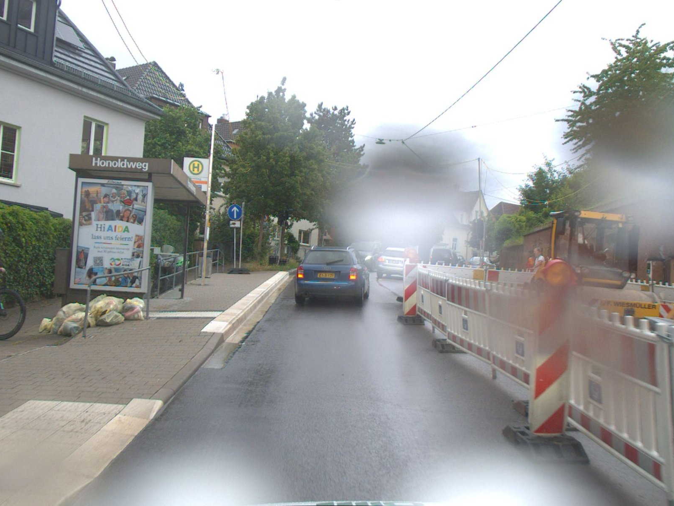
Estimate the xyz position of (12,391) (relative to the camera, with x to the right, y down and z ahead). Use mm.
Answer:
(-3196, 1291, 6684)

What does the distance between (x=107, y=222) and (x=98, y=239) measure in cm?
32

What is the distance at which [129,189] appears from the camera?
39.4 ft

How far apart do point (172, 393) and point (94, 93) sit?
1709 centimetres

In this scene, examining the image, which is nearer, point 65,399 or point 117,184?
point 65,399

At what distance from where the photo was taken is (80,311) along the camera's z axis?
36.9 ft

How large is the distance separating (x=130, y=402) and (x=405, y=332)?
678cm

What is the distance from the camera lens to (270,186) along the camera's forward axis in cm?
3135

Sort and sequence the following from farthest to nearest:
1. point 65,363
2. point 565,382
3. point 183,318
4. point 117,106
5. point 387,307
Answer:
point 117,106, point 387,307, point 183,318, point 65,363, point 565,382

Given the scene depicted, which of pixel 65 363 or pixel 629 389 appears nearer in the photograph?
pixel 629 389

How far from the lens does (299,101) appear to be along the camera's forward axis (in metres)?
34.1

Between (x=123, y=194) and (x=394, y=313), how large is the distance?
21.3ft

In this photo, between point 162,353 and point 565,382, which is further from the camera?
point 162,353

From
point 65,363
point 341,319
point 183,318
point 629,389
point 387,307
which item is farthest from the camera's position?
point 387,307

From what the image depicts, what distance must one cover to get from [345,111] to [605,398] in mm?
63573

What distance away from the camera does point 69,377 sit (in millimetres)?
7376

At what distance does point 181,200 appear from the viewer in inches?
625

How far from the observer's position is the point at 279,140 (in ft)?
104

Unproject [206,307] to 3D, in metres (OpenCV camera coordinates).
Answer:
(-2.65, 1.04, 13.80)

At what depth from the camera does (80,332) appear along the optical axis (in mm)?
10848

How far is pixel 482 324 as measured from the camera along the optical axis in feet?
28.6

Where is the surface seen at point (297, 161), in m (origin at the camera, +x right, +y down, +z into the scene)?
(-1.84, -4.05, 31.64)

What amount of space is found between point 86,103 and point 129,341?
46.5ft
